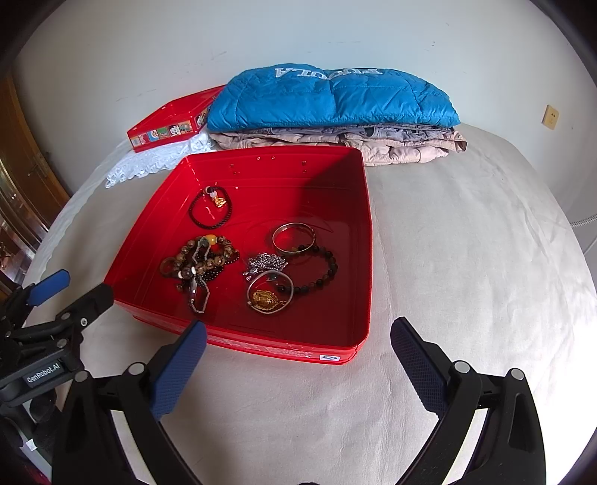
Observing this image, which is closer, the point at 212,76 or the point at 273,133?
the point at 273,133

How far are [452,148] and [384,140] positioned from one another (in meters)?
0.15

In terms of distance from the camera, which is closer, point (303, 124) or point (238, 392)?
point (238, 392)

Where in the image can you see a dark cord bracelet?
(211, 209)

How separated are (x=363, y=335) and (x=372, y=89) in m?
0.37

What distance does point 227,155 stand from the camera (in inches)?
11.10

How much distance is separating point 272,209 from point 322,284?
0.13 meters

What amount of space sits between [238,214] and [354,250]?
0.16 m

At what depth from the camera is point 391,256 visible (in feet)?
0.78

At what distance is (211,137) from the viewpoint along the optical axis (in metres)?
0.40

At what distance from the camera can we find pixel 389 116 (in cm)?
30.1

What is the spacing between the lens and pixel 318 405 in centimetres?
16.0

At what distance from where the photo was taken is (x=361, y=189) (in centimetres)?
22.4

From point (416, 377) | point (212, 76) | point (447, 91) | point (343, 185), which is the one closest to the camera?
point (416, 377)

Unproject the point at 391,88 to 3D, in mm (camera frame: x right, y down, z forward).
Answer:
(158, -281, 290)

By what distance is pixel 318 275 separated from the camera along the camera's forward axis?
0.758 ft

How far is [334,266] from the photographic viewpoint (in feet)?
0.76

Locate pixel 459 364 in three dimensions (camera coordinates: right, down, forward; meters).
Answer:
(0.059, 0.040, 0.061)
